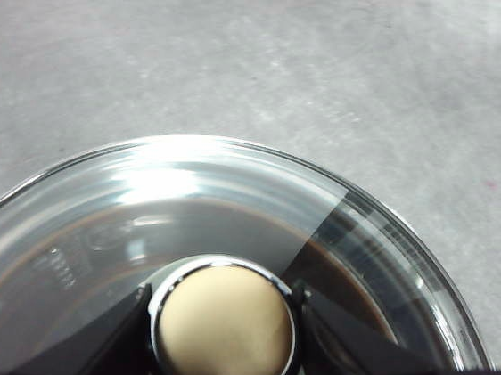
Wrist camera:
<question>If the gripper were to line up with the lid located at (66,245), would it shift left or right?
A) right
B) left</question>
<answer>B)</answer>
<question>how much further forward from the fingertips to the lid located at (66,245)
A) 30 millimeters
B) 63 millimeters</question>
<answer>B)</answer>
